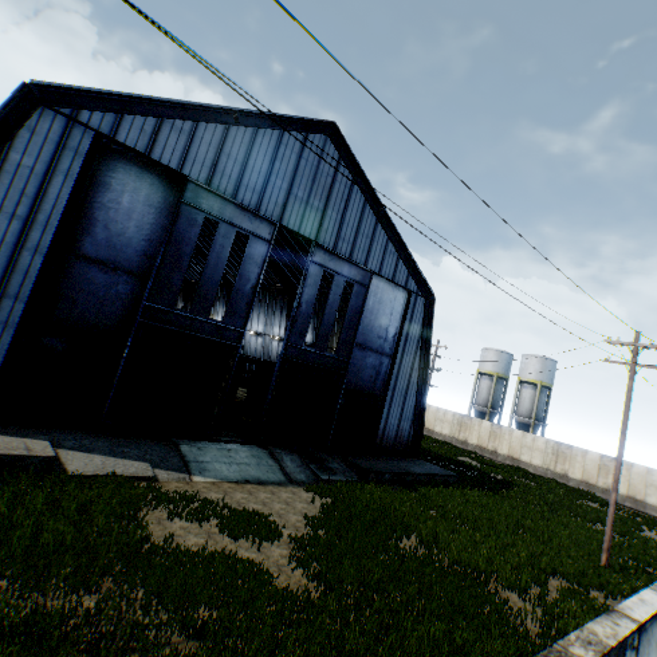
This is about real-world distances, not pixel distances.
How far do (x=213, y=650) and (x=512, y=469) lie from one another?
37.4 metres

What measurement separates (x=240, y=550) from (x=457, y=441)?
136 ft

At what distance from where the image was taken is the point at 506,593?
512 inches

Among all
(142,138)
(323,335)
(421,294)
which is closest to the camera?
(142,138)

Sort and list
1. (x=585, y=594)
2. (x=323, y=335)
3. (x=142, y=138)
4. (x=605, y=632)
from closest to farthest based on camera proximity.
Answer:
(x=605, y=632) < (x=585, y=594) < (x=142, y=138) < (x=323, y=335)

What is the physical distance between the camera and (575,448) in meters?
39.4

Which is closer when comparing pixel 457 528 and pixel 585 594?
pixel 585 594

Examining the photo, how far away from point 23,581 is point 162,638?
283cm

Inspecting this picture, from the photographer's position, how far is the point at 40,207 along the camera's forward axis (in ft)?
50.7

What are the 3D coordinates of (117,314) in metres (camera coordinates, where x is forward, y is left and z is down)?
(17.79, 8.22, -0.64)

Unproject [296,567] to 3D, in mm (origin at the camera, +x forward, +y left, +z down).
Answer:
(11427, 723, 6005)

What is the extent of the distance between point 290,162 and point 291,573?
57.4 ft

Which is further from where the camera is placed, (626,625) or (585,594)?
(585,594)

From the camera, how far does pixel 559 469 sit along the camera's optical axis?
131ft

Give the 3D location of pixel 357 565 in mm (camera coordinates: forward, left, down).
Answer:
(11975, -848, 6310)

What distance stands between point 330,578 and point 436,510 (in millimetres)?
10254

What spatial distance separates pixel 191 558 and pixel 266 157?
1663 centimetres

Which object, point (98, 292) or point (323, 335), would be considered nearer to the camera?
point (98, 292)

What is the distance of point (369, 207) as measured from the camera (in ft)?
81.3

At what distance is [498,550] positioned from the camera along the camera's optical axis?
1466cm

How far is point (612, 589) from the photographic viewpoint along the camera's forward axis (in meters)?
14.7

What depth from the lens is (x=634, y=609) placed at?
3.67 meters

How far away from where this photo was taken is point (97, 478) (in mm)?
14141
